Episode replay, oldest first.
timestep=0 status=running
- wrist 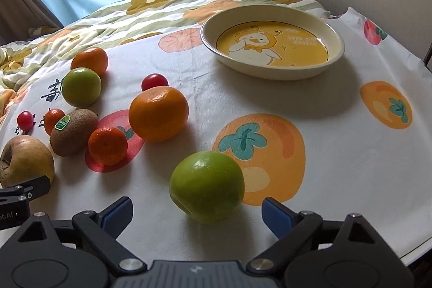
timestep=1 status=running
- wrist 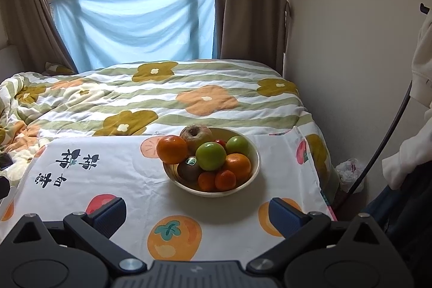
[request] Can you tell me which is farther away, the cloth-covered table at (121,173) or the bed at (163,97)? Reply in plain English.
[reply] Between the cloth-covered table at (121,173) and the bed at (163,97), the object deeper in the scene is the bed.
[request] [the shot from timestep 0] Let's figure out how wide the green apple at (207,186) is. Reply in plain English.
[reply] The true width of the green apple at (207,186) is 5.1 centimetres.
